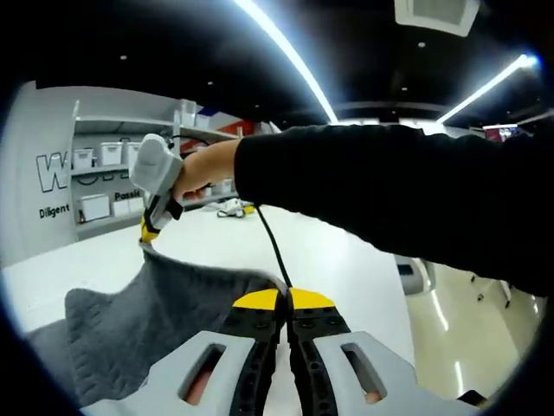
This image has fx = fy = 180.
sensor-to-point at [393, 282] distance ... 26.3cm
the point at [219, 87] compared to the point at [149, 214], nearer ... the point at [149, 214]
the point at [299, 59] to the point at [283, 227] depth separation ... 122.6cm
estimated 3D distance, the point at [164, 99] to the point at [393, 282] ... 364.4cm
